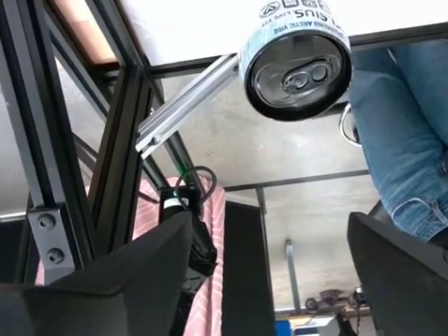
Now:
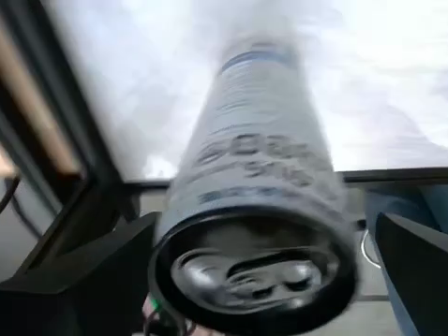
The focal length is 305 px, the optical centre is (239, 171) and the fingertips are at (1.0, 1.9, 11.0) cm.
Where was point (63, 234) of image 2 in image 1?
[123, 110]
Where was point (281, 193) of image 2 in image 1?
[315, 23]
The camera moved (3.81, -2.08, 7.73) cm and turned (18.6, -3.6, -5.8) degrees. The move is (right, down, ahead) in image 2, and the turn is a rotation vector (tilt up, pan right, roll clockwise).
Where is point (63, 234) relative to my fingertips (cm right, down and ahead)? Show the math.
Same point in image 1: (123, 110)
Lens distortion: small
With the camera's turn undone = (123, 110) rotated by (-18.6, 3.6, 5.8) degrees = (148, 200)
Parallax in x = 148 - 63 = 85 px
Pixels from centre = 148 - 239 = -91 px
Depth = (focal length * move right - pixels from centre * move ahead) / parallax = (305 * 3.81 - (-91) * 7.73) / 85 = (1162.05 - (-703.43)) / 85 = 1865.48 / 85 = 21.9 cm
Right of the camera ≈ -12.8 cm
Down from the camera ≈ 4.6 cm
Offset = (right, down, depth) - fingertips = (-12.8, 4.6, 21.9) - (1.0, 1.9, 11.0) = (-13.8, 2.7, 10.9) cm
Between the fingers? no
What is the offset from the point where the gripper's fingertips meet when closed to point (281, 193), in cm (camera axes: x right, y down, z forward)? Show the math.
Same point in image 1: (315, 23)
Lens distortion: small
With the camera's turn undone = (315, 23) rotated by (-18.6, 3.6, 5.8) degrees = (337, 139)
Parallax in x = 337 - 281 = 56 px
Pixels from centre = 337 - 239 = 98 px
Depth = (focal length * move right - pixels from centre * move ahead) / parallax = (305 * 3.81 - 98 * 7.73) / 56 = (1162.05 - 757.54) / 56 = 404.51 / 56 = 7.2 cm
Right of the camera = (x - centre x) * depth / focal length = (281 - 239) * 7.2 / 305 = 1.0 cm
Down from the camera = (y - centre y) * depth / focal length = (193 - 171) * 7.2 / 305 = 0.5 cm
Offset = (right, down, depth) - fingertips = (1.0, 0.5, 7.2) - (1.0, 1.9, 11.0) = (0.0, -1.4, -3.8) cm
Between the fingers? no
